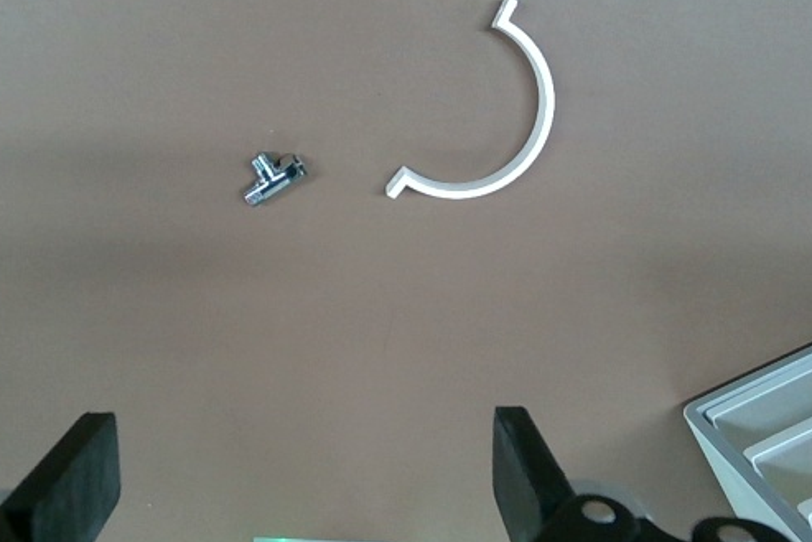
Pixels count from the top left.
Quick one: lateral offset from the jaws to the white C-shaped clip located at x=506, y=175?
Answer: My estimate is 5.8 inches right.
Determine the axial distance between the fingertips and the white C-shaped clip located at x=506, y=175.
Answer: 15.6 inches or so.
